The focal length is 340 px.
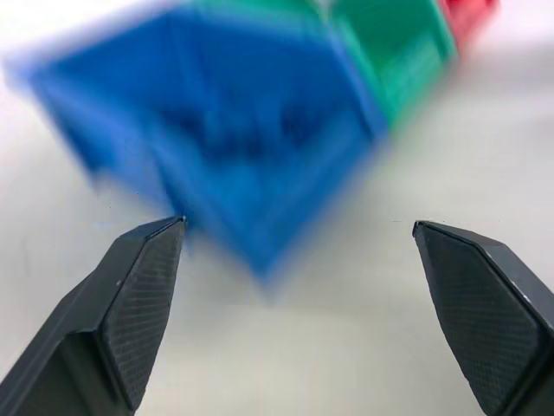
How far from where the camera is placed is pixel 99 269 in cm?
6.7

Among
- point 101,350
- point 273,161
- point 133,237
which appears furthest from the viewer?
point 273,161

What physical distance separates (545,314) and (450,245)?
0.027 meters

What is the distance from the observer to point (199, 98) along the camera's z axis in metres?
0.252

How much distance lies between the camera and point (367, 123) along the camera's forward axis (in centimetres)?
19.0

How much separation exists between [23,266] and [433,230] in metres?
0.201

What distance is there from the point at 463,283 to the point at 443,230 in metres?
0.016

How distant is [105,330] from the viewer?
5.7 centimetres

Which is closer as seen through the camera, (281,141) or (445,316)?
(445,316)

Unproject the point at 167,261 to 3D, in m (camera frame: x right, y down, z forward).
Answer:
(-0.027, 0.013, 0.085)

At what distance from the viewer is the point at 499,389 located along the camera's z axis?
2.54 inches

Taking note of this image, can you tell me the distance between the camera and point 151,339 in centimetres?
7.4

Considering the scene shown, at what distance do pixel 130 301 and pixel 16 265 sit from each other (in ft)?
0.538

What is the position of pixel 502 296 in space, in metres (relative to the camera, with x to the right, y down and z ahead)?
(0.043, 0.017, 0.064)

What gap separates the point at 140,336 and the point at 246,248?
0.077 meters

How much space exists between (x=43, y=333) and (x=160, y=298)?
26 mm

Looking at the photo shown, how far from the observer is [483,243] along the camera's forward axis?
0.075 meters

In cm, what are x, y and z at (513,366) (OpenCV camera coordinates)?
(4.3, 2.9, 6.1)

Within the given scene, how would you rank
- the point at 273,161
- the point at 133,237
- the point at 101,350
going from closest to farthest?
1. the point at 101,350
2. the point at 133,237
3. the point at 273,161

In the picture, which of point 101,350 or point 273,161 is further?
point 273,161

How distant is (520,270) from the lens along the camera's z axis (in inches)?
2.64

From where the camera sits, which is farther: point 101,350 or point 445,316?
point 445,316

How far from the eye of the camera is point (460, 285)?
77mm
